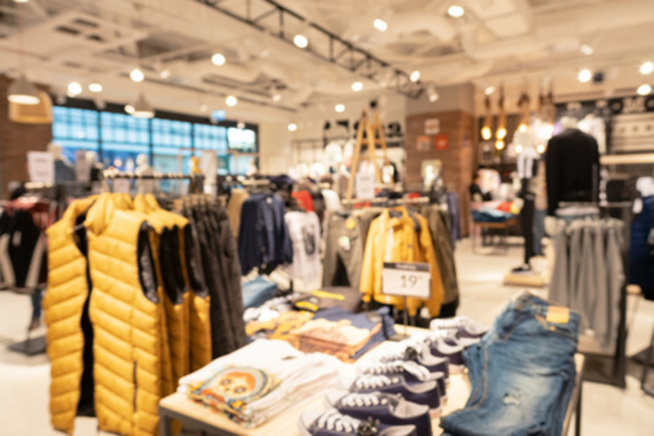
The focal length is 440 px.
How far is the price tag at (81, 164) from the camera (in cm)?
370.0
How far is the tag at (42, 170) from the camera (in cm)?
370.0
